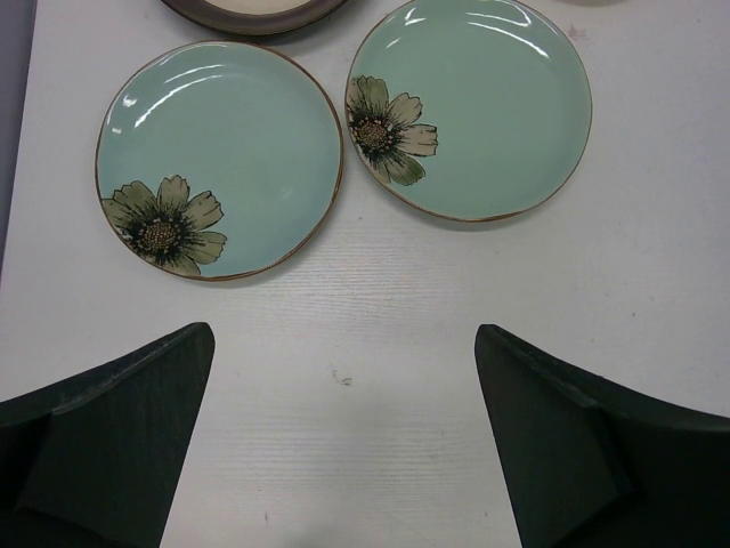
I need the distance between the fingertips and the plate located at (213,183). -> I estimate 10.1 inches.
